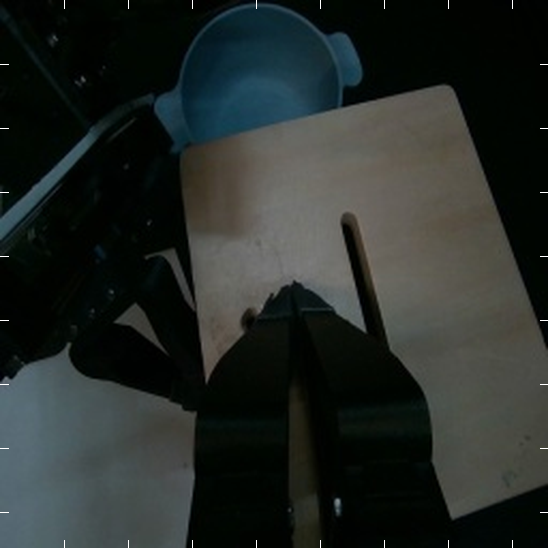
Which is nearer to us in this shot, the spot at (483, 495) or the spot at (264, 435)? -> spot at (264, 435)
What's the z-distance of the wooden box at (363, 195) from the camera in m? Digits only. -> 0.149
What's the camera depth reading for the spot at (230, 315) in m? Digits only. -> 0.136
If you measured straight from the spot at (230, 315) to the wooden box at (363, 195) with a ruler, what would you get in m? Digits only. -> 0.070
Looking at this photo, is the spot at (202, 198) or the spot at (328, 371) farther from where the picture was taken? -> spot at (202, 198)
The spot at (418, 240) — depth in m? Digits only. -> 0.146
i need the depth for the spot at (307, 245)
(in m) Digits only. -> 0.143
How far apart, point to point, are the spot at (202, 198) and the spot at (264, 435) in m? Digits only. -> 0.094
